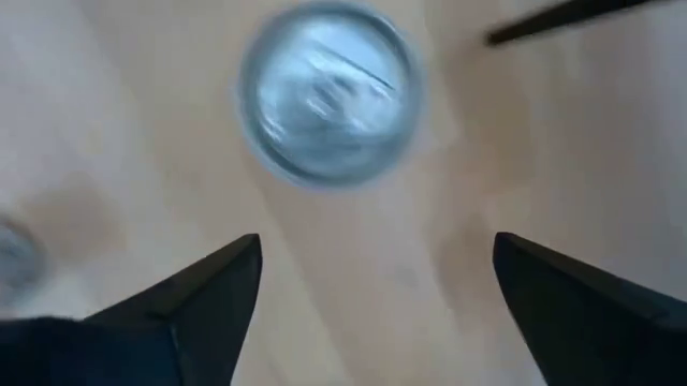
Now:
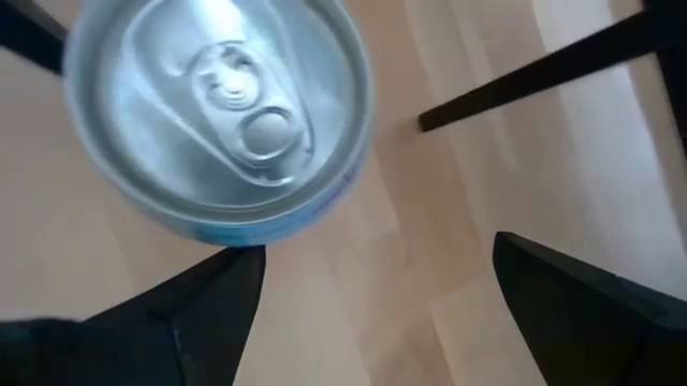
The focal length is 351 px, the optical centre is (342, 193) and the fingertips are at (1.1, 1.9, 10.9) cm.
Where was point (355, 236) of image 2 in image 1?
[420, 146]
